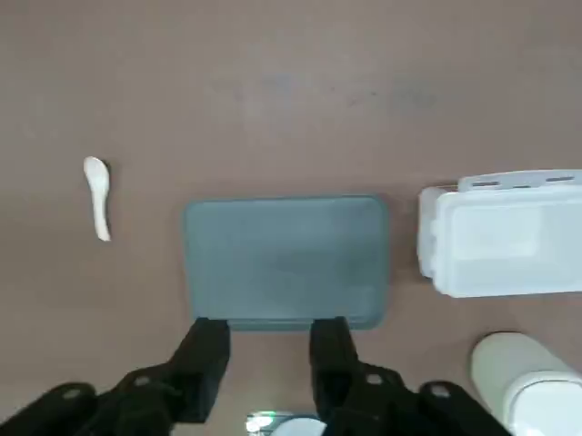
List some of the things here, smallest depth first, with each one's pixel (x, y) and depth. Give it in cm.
white plastic container: [525, 386]; 50.6 cm
white plastic container: [518, 232]; 58.9 cm
white spoon: [96, 173]; 59.6 cm
teal plastic tray: [283, 263]; 62.1 cm

